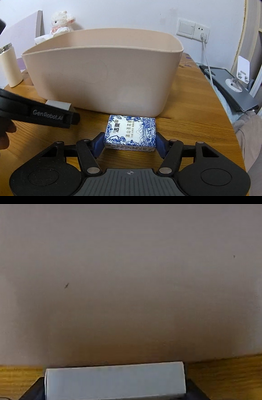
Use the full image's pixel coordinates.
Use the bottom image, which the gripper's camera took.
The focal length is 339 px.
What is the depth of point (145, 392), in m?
0.129
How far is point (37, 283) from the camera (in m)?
0.108
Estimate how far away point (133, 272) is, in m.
0.106
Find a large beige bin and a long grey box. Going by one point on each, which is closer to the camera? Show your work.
Large beige bin: pixel (70, 263), depth: about 10.0 cm
Long grey box: pixel (115, 385), depth: about 13.0 cm
Comparison: 10.0 < 13.0
Answer: large beige bin
